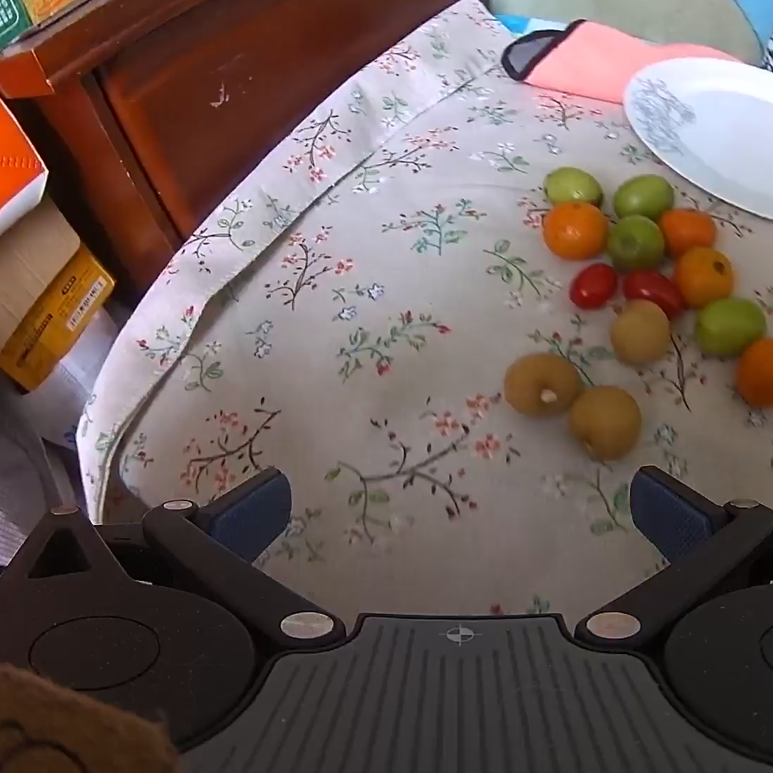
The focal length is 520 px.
(1) For the log: distance between the wooden headboard at (155,94) and the brown fruit at (540,382)?
A. 10.3 inches B. 18.2 inches
Solution: A. 10.3 inches
(2) Hey, how wide's the brown fruit at (540,382)?
A. 2.2 inches B. 1.2 inches
Solution: B. 1.2 inches
